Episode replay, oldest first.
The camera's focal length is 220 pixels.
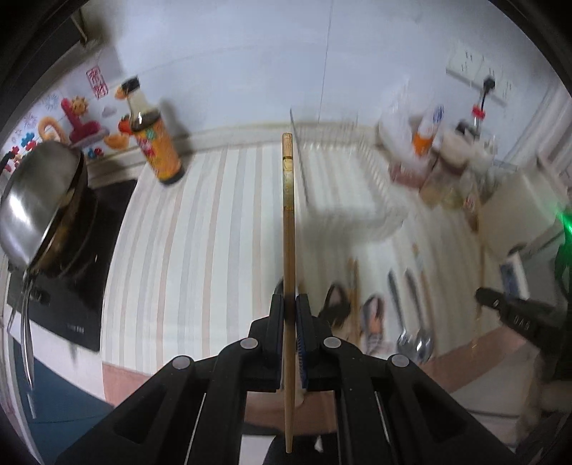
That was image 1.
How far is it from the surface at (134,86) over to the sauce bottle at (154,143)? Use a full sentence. The Euclidean distance from the surface at (134,86) to the sauce bottle at (154,143) measures 0.118 m.
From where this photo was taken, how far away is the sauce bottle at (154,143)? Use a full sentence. The depth at the sauce bottle at (154,143) is 0.311 m.
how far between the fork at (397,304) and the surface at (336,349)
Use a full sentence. The straight-line distance between the fork at (397,304) and the surface at (336,349) is 0.294 m.
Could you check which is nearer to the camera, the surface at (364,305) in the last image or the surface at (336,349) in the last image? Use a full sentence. Comparing the surface at (364,305) in the last image with the surface at (336,349) in the last image, the nearer to the camera is the surface at (336,349) in the last image.
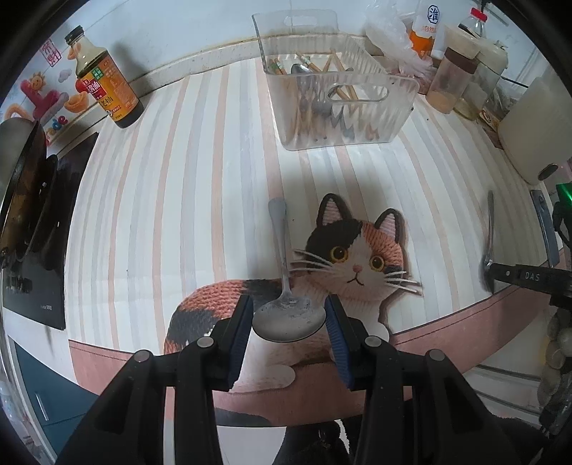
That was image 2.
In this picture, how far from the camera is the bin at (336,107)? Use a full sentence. Along the camera's viewing axis, the bin at (336,107) is 0.172 m out.
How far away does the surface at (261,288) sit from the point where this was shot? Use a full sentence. The surface at (261,288) sits 0.198 m from the camera.
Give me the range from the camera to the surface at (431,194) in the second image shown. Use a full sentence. The distance from the camera to the surface at (431,194) in the second image shown is 0.213 m.
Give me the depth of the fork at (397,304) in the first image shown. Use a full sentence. The camera sees the fork at (397,304) in the first image shown at a depth of 0.311 m.
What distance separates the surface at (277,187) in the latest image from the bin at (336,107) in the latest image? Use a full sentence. The vector from the surface at (277,187) in the latest image to the bin at (336,107) in the latest image has a length of 0.102 m.
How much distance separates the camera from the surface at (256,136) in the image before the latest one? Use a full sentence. The distance from the camera to the surface at (256,136) in the image before the latest one is 0.443 m.
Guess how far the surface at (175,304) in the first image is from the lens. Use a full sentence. The camera is separated from the surface at (175,304) in the first image by 0.306 m.
